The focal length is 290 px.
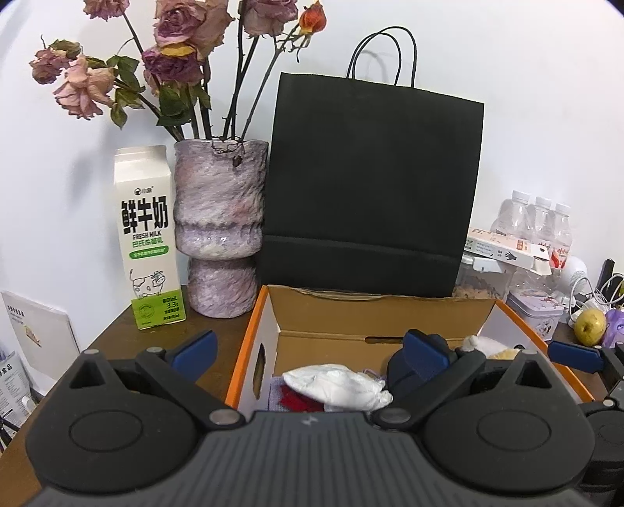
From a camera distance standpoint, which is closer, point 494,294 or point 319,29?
point 319,29

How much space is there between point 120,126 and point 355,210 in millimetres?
298

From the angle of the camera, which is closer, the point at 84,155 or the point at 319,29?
the point at 319,29

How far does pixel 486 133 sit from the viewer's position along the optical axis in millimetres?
389

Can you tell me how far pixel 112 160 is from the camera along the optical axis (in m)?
0.425

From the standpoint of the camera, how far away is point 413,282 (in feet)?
1.166

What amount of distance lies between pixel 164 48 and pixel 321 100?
18.2 centimetres

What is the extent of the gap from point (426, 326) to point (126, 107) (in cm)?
60.8

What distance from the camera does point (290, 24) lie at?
1.119 feet

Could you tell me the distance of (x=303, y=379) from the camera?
216mm

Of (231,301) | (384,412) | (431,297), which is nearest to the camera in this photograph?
(384,412)

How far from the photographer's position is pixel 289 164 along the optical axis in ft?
1.053

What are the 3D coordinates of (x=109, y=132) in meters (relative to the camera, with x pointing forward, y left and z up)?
(0.406, 0.372, 0.236)

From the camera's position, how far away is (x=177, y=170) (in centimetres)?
32.1

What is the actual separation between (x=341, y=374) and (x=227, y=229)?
0.700 feet

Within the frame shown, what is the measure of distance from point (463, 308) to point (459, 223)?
0.120m

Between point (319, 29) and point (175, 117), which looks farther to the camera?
point (175, 117)

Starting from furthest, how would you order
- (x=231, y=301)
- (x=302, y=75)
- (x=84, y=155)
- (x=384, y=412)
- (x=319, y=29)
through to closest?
1. (x=84, y=155)
2. (x=231, y=301)
3. (x=302, y=75)
4. (x=319, y=29)
5. (x=384, y=412)

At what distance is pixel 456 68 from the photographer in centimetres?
35.4

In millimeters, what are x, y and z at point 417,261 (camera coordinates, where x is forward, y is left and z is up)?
(346, -133, -1)

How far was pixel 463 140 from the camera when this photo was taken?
0.288 m

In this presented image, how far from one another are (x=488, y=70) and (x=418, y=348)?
49.7 cm

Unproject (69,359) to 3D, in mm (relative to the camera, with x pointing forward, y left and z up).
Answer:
(601, 714, -292)
